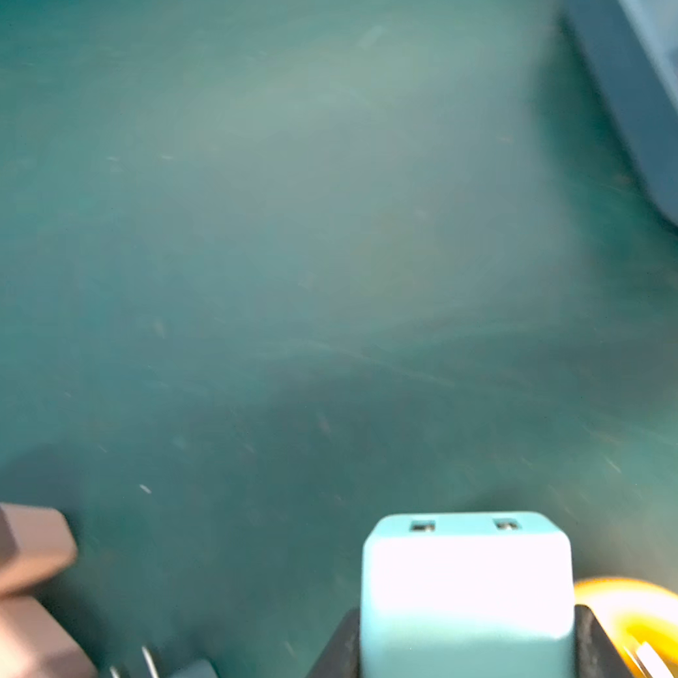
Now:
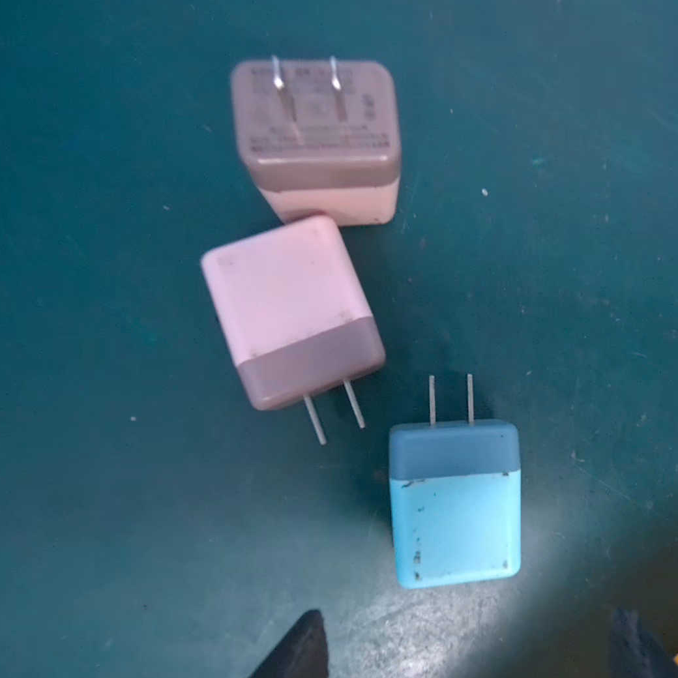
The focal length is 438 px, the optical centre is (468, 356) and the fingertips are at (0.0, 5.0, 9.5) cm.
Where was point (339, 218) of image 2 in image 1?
[3, 597]
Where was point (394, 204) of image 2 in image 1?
[63, 550]
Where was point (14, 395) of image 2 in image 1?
out of view
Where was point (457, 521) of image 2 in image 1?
out of view
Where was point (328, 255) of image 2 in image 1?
out of view
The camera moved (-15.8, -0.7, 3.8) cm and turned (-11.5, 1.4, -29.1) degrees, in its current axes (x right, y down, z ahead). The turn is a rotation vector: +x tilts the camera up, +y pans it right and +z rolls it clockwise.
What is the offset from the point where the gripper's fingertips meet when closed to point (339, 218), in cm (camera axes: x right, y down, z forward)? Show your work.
Match in image 1: (3, 597)
Lens distortion: small
With the camera's turn undone = (3, 597) rotated by (11.5, -1.4, 29.1) degrees = (-42, 253)
Disparity in x = -42 - 339 = -381 px
Pixels from centre = -42 - 468 = -510 px
Depth = (focal length × move right - pixels from centre × move ahead) / disparity = (438 × (-15.8) - (-510) × 3.8) / (-381) = (-6920.4 - (-1938)) / (-381) = -4982.4 / (-381) = 13.1 cm
Right of the camera ≈ -3.9 cm
Down from the camera ≈ -3.9 cm
From the fingertips = (right, down, depth) - fingertips = (-3.9, -3.9, 13.1) - (0.0, 5.0, 9.5) = (-3.9, -8.9, 3.6) cm
Would the fingertips close on that exact spot? no
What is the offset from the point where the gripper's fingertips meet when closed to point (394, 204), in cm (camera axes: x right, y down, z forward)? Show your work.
Match in image 1: (63, 550)
Lens distortion: small
With the camera's turn undone = (63, 550) rotated by (11.5, -1.4, 29.1) degrees = (29, 240)
Disparity in x = 29 - 394 = -365 px
Pixels from centre = 29 - 468 = -439 px
Depth = (focal length × move right - pixels from centre × move ahead) / disparity = (438 × (-15.8) - (-439) × 3.8) / (-365) = (-6920.4 - (-1668.2)) / (-365) = -5252.2 / (-365) = 14.4 cm
Right of the camera ≈ -2.5 cm
Down from the camera ≈ -4.7 cm
From the fingertips = (right, down, depth) - fingertips = (-2.5, -4.7, 14.4) - (0.0, 5.0, 9.5) = (-2.5, -9.7, 4.9) cm
Would the fingertips close on that exact spot? no
